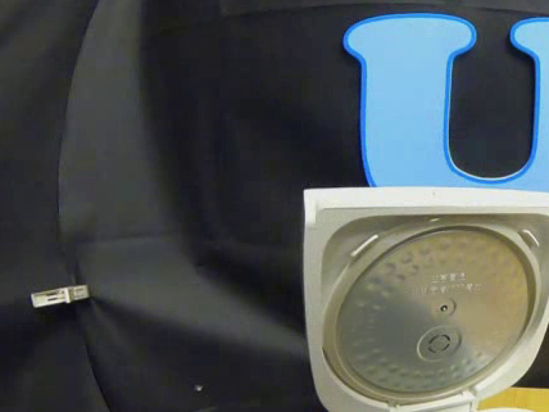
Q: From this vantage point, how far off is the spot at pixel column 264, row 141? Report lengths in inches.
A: The camera is 23.9 in from the spot at pixel column 264, row 141.
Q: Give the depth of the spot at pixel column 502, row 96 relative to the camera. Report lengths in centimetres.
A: Depth: 42.4 cm.
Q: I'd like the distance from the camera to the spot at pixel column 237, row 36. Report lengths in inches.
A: The spot at pixel column 237, row 36 sits about 23.2 in away.
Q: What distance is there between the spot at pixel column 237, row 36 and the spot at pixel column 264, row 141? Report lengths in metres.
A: Straight line: 0.191 m.
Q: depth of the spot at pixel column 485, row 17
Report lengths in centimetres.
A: Maybe 41.3 cm.
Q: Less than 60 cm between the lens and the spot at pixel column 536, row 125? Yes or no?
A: Yes
